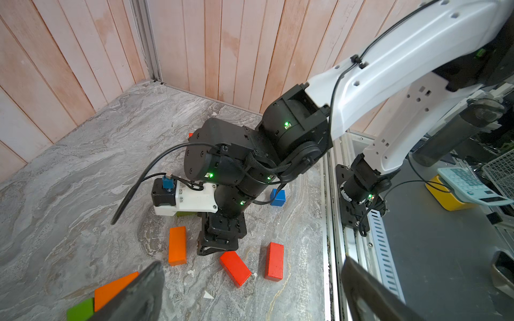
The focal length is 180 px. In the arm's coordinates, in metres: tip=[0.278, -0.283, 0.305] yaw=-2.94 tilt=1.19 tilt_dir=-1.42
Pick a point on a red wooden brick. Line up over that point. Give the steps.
Red wooden brick: at (236, 269)
Going straight down, the gripper lands at: (229, 311)
Offset right in the picture: about 0.007 m
Offset up in the picture: about 0.056 m
Picture right, in the arm's axes = (cos(yaw), sin(yaw)) = (cos(-2.94), sin(-2.94)) = (-0.980, -0.200)
Picture up, in the arm's axes = (-sin(yaw), cos(yaw)) = (0.200, -0.980)
Move = offset right * picture right + offset up * picture up = 0.007 * (-0.980, -0.200) + 0.056 * (0.200, -0.980) = (0.004, -0.056) m
Goal = tip + move = (0.278, -0.283) + (0.004, -0.056) = (0.282, -0.339) m
Length of the move = sqrt(0.004^2 + (-0.056)^2) = 0.056 m
Lined up before moving (within 0.02 m)? 0.056 >= 0.02, so no
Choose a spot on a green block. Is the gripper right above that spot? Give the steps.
Green block: at (83, 306)
Going straight down, the gripper lands at: (229, 311)
Offset right in the picture: about -0.214 m
Offset up in the picture: about 0.000 m
Picture right, in the arm's axes = (cos(yaw), sin(yaw)) = (cos(-2.94), sin(-2.94)) = (-0.980, -0.200)
Picture up, in the arm's axes = (-sin(yaw), cos(yaw)) = (0.200, -0.980)
Move = offset right * picture right + offset up * picture up = -0.214 * (-0.980, -0.200) + 0.000 * (0.200, -0.980) = (0.210, 0.043) m
Goal = tip + move = (0.278, -0.283) + (0.210, 0.043) = (0.488, -0.240) m
Length of the move = sqrt(0.210^2 + 0.043^2) = 0.214 m
Lined up (within 0.02 m)? 0.214 >= 0.02, so no
